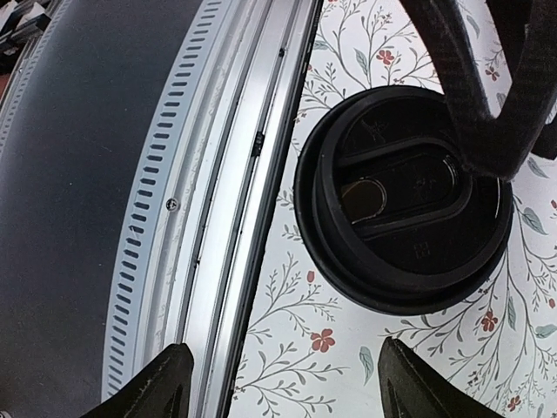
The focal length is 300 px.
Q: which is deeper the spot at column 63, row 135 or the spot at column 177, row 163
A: spot at column 63, row 135
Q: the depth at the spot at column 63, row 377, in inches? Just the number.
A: 9.6
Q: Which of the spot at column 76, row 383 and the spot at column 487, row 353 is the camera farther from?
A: spot at column 76, row 383
